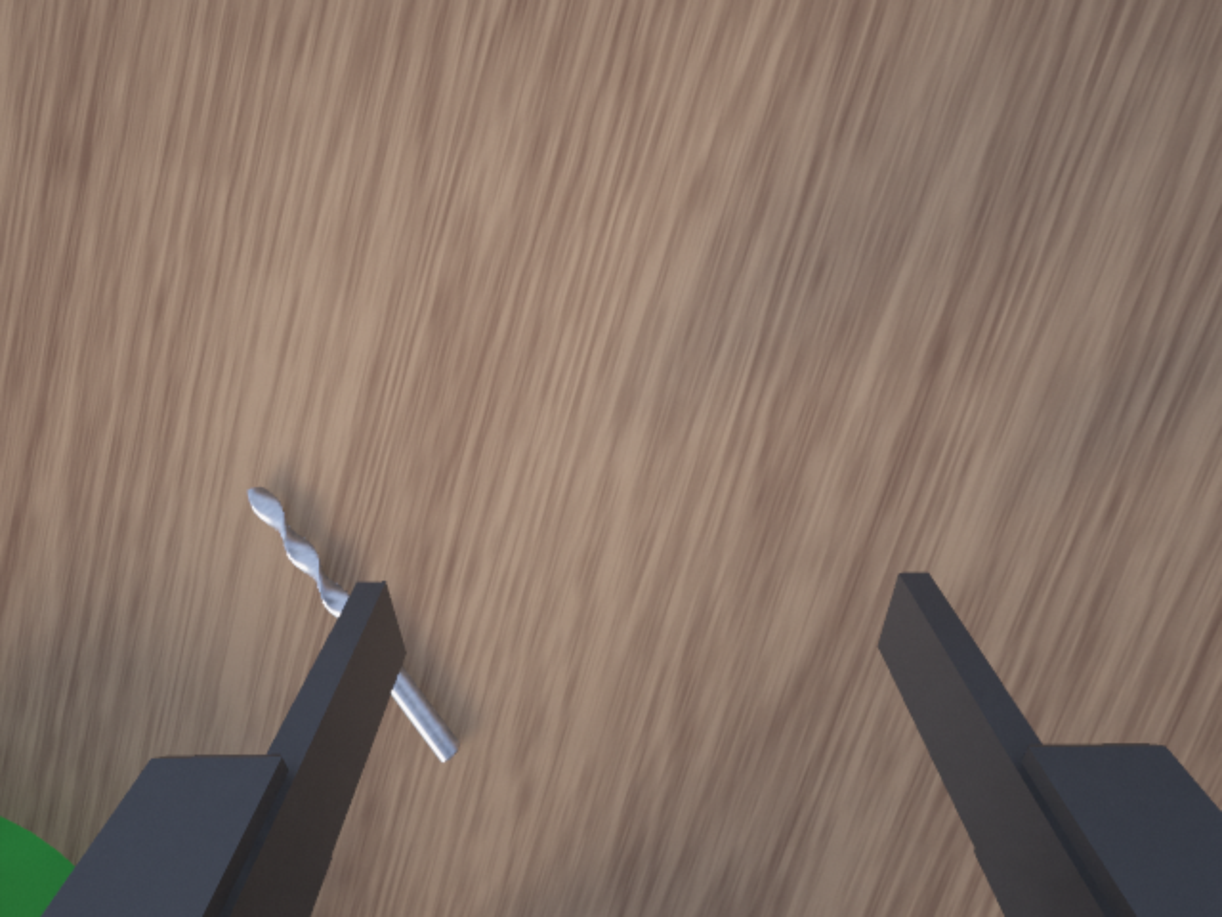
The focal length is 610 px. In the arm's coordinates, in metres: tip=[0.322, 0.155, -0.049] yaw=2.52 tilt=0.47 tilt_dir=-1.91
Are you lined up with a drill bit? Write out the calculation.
Drill bit: at (333, 602)
Spot straight below the gripper: (654, 565)
Error right in the picture: about -0.071 m
Error up in the picture: about -0.009 m
Picture right, in the arm's axes = (cos(yaw), sin(yaw)) = (cos(2.52), sin(2.52)) = (-0.813, 0.582)
Picture up, in the arm's axes = (-sin(yaw), cos(yaw)) = (-0.582, -0.813)
Move = error right * picture right + error up * picture up = -0.071 * (-0.813, 0.582) + (-0.009) * (-0.582, -0.813) = (0.063, -0.034) m
New position = tip + move = (0.322, 0.155) + (0.063, -0.034) = (0.385, 0.121) m
Distance to move = sqrt(0.063^2 + (-0.034)^2) = 0.072 m
Lined up (within 0.02 m)? 0.072 >= 0.02, so no
